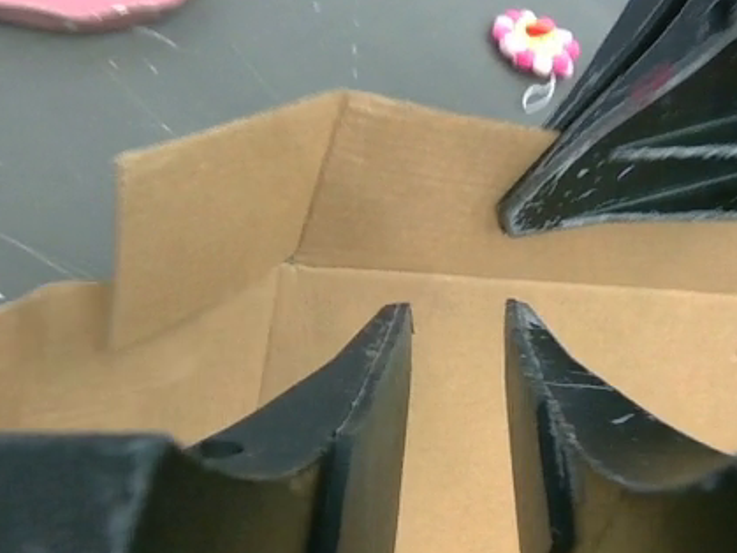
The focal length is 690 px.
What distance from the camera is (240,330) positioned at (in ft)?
0.66

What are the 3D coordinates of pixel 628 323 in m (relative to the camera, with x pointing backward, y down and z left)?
(-0.239, 0.017, -0.093)

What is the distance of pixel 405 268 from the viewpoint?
20.5cm

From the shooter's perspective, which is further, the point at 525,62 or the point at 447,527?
the point at 525,62

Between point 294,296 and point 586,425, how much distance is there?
13.0cm

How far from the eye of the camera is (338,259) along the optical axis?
0.20m

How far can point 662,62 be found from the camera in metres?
0.15

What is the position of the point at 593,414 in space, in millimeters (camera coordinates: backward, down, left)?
(-85, 17, -28)

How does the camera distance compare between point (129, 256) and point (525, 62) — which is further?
point (525, 62)

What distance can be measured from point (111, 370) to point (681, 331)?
0.19m

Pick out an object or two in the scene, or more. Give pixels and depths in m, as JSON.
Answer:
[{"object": "box floor", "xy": [653, 337], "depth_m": 0.246}]

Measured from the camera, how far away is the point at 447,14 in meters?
0.52

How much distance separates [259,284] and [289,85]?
0.865 feet

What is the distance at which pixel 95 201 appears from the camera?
0.35 metres

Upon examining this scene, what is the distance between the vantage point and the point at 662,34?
6.23 inches

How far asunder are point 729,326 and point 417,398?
12.8 cm

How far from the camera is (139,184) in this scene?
0.15 m
